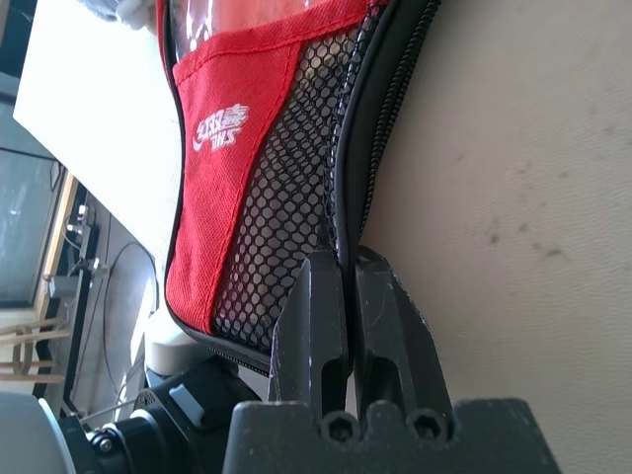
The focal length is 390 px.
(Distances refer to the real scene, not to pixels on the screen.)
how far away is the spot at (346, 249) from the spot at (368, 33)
0.065 m.
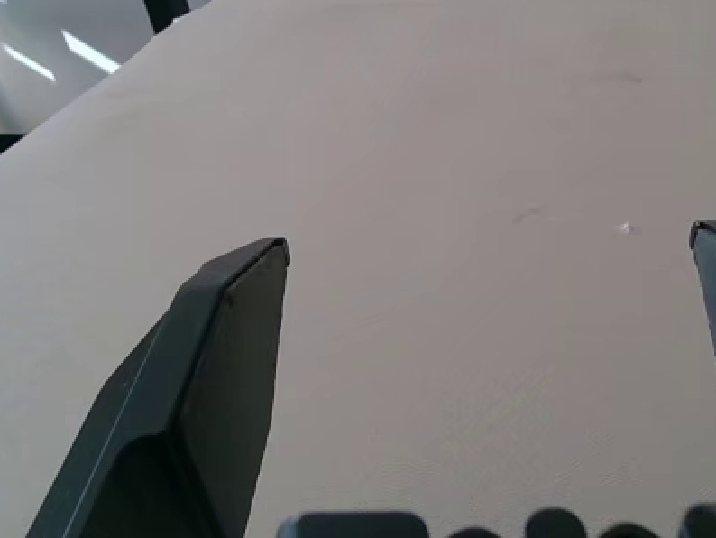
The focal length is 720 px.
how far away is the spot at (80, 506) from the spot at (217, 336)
0.026 m.
